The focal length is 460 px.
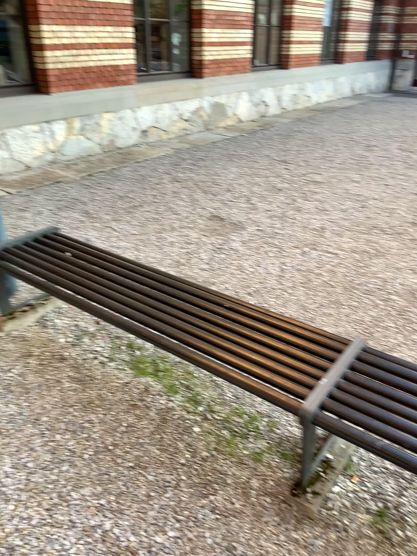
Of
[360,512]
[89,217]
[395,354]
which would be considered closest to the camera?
[360,512]

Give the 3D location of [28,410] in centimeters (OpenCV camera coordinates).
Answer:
(-85, 66, 218)

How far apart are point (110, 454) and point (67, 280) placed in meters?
0.89

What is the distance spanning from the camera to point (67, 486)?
1802 mm

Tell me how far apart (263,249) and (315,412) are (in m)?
2.46

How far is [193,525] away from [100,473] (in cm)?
44

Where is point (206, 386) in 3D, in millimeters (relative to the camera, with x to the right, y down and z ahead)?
(-7, 586, 2346)

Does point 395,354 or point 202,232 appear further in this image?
point 202,232

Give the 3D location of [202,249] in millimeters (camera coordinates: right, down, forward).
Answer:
(-48, -188, 3898)

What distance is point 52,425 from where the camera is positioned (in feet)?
6.88

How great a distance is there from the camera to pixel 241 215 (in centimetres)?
462

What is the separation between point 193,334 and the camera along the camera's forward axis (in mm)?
1902

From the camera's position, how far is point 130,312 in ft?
6.70

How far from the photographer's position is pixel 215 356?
5.86 ft

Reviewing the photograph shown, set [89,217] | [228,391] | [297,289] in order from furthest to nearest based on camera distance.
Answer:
[89,217], [297,289], [228,391]

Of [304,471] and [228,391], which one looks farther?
[228,391]

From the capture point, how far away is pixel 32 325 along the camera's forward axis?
2.82m

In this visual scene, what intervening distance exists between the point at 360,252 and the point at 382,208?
121 centimetres

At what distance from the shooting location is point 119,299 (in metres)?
2.16

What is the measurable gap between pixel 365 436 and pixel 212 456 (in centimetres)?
75

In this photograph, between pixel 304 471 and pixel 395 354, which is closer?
pixel 304 471

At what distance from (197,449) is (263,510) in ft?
1.25

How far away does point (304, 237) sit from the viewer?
13.6 feet
